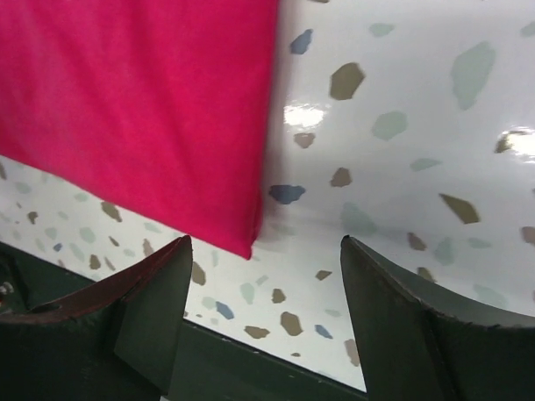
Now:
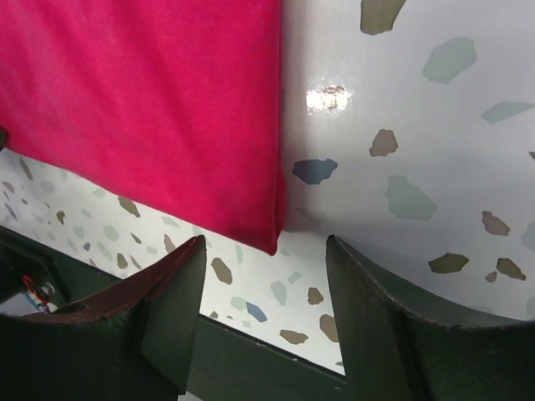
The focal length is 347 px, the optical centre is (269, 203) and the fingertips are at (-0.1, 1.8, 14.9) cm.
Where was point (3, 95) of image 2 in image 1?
out of view
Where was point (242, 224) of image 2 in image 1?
[224, 231]
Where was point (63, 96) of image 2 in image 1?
[67, 111]
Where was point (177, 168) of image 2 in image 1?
[171, 184]
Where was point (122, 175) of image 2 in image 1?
[115, 184]
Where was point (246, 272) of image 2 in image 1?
[219, 274]
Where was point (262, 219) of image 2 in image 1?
[243, 227]
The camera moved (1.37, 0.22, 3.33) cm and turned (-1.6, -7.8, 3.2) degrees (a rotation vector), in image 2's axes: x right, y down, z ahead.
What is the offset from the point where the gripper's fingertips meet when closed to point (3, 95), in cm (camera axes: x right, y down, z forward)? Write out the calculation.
In image 1: out of view, so can't triangulate
Estimated depth ≈ 20.9 cm
Right of the camera ≈ -16.3 cm
Down from the camera ≈ -6.6 cm
Offset = (right, down, depth) - fingertips = (-16.3, -6.6, 20.9) - (-0.1, 1.8, 14.9) = (-16.2, -8.4, 6.0) cm
Between the fingers? no
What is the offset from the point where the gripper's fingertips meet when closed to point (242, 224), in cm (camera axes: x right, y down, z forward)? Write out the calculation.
In image 1: (224, 231)
Lens distortion: small
Corrected for the turn = (224, 231) rotated by (1.6, 7.8, -3.2) degrees = (273, 222)
Disparity in x = 273 - 242 = 31 px
Pixels from centre = 273 - 269 = 4 px
Depth = (focal length · move right - pixels from centre · move ahead) / disparity = (347 · 1.37 - 4 · 3.33) / 31 = (475.39 - 13.32) / 31 = 462.07 / 31 = 14.9 cm
Right of the camera = (x - centre x) · depth / focal length = (242 - 269) · 14.9 / 347 = -1.2 cm
Down from the camera = (y - centre y) · depth / focal length = (224 - 203) · 14.9 / 347 = 0.9 cm
Offset = (right, down, depth) - fingertips = (-1.2, 0.9, 14.9) - (-0.1, 1.8, 14.9) = (-1.1, -0.9, 0.0) cm
Between the fingers? maybe
